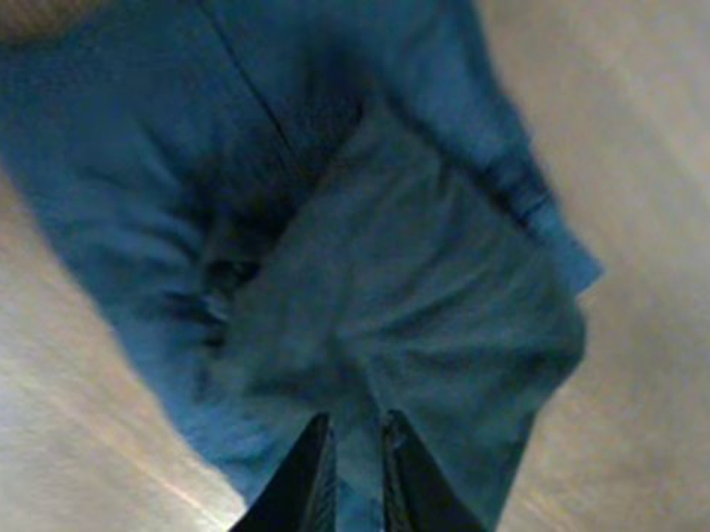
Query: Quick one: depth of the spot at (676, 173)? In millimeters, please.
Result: About 336 mm.
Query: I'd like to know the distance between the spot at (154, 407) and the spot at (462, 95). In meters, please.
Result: Roughly 0.226 m.
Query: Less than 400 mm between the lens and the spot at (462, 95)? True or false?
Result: True
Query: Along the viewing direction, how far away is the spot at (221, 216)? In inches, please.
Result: That's 8.6 in.
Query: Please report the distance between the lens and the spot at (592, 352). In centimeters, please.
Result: It's about 32.0 cm away.
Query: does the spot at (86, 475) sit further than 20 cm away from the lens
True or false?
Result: True
